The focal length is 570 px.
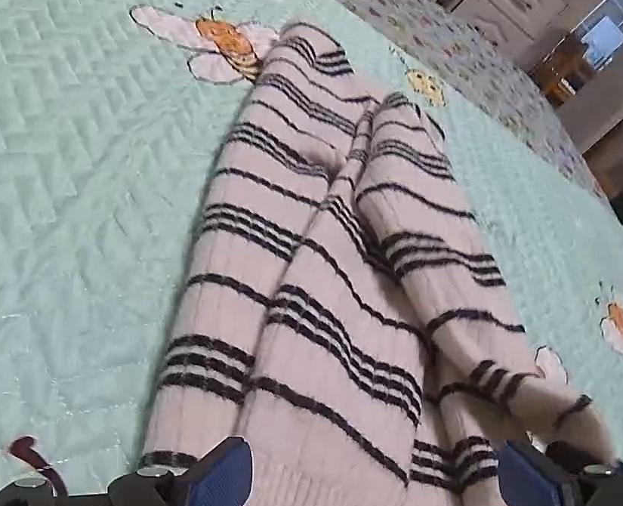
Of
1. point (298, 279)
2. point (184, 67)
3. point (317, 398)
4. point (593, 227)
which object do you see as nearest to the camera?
point (317, 398)

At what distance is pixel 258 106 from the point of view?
1.197ft

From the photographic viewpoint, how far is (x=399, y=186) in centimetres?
33.9

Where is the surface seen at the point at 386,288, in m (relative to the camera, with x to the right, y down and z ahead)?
(0.040, 0.019, 0.300)

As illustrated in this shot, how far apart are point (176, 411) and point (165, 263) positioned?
8.8 cm

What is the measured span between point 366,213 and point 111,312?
6.14 inches

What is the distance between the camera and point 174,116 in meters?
0.343

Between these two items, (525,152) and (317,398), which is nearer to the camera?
(317,398)

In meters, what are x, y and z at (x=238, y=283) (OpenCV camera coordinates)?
(-0.032, 0.013, 0.243)

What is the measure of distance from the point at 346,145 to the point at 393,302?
157 millimetres

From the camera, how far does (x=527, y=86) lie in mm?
1427

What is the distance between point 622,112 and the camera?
2284 mm

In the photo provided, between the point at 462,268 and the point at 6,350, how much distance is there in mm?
235

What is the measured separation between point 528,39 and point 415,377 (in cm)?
235.2

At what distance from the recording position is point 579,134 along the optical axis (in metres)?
2.551

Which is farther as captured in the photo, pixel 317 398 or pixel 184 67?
pixel 184 67

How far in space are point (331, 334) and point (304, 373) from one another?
1.17 inches

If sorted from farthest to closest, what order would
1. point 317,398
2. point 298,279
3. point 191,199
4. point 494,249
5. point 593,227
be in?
1. point 593,227
2. point 494,249
3. point 191,199
4. point 298,279
5. point 317,398

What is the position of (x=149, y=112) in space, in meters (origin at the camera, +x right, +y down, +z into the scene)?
(-0.100, -0.087, 0.330)

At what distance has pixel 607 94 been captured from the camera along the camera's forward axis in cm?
254.0

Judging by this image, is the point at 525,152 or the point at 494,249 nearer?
the point at 494,249

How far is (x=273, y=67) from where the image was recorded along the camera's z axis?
1.374 ft

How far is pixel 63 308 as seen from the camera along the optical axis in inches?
8.22
